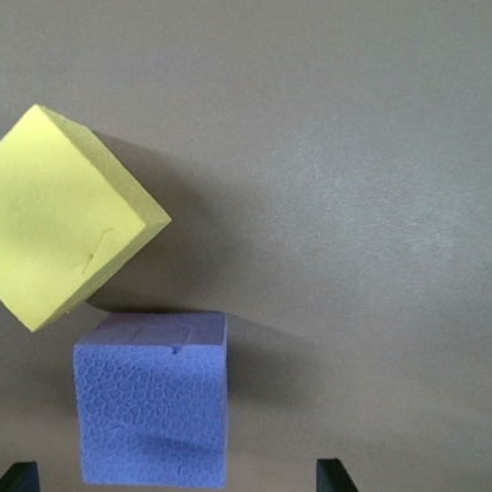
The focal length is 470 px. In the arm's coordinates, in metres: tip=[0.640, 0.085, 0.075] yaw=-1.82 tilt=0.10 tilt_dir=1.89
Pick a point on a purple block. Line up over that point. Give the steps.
Purple block: pixel (150, 397)
Where the gripper would land: (186, 438)
Offset right in the picture ≈ -0.015 m
Offset up in the picture ≈ 0.017 m
Picture right, in the arm's axes = (cos(yaw), sin(yaw)) = (cos(-1.82), sin(-1.82)) = (-0.247, -0.969)
Picture up, in the arm's axes = (-sin(yaw), cos(yaw)) = (0.969, -0.247)
Move = offset right × picture right + offset up × picture up = -0.015 × (-0.247, -0.969) + 0.017 × (0.969, -0.247) = (0.020, 0.010) m
Target = tip + move = (0.640, 0.085) + (0.020, 0.010) = (0.660, 0.095) m
Length of the move = √(0.020² + 0.010²) = 0.022 m
Lined up to begin with (within 0.02 m)? 0.022 ≥ 0.02, so no
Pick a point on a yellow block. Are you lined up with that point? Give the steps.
Yellow block: pixel (50, 217)
Where the gripper would land: (186, 438)
Offset right in the picture ≈ -0.050 m
Offset up in the picture ≈ 0.085 m
Picture right, in the arm's axes = (cos(yaw), sin(yaw)) = (cos(-1.82), sin(-1.82)) = (-0.247, -0.969)
Picture up, in the arm's axes = (-sin(yaw), cos(yaw)) = (0.969, -0.247)
Move = offset right × picture right + offset up × picture up = -0.050 × (-0.247, -0.969) + 0.085 × (0.969, -0.247) = (0.095, 0.027) m
Target = tip + move = (0.640, 0.085) + (0.095, 0.027) = (0.735, 0.112) m
Length of the move = √(0.095² + 0.027²) = 0.099 m
Lined up (within 0.02 m)? 0.099 ≥ 0.02, so no
